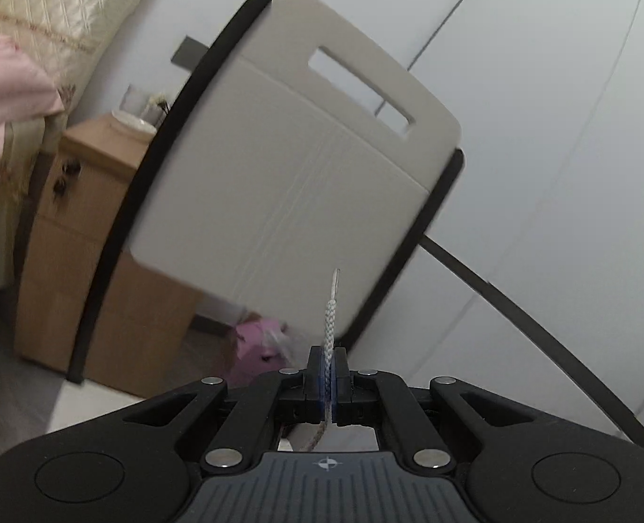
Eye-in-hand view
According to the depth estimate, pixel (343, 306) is 471 millimetres from the camera.
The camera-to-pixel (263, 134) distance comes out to 354 millimetres.
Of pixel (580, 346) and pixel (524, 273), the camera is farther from pixel (524, 273).
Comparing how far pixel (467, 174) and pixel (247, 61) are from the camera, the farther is pixel (467, 174).
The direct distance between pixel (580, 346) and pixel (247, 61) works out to 581 millimetres.
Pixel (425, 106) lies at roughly 413 millimetres from the camera.
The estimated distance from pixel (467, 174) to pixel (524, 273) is 281 millimetres.
